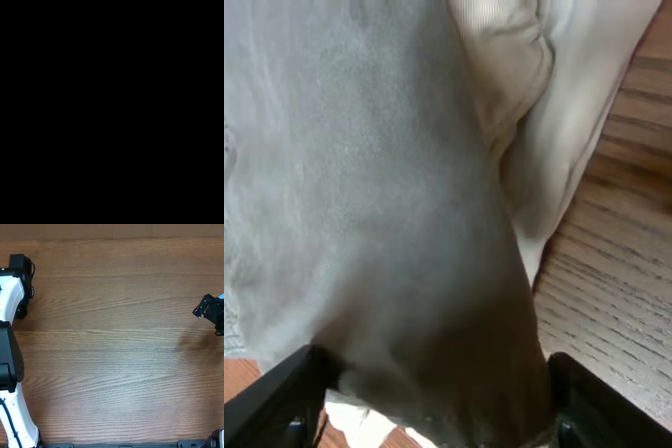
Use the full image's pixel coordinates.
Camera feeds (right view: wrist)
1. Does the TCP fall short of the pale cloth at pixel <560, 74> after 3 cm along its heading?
Yes.
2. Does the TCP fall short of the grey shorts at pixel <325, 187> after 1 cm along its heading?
Yes.
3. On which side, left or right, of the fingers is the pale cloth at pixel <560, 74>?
Right, as far as I can tell.
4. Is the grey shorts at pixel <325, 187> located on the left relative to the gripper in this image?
Yes.
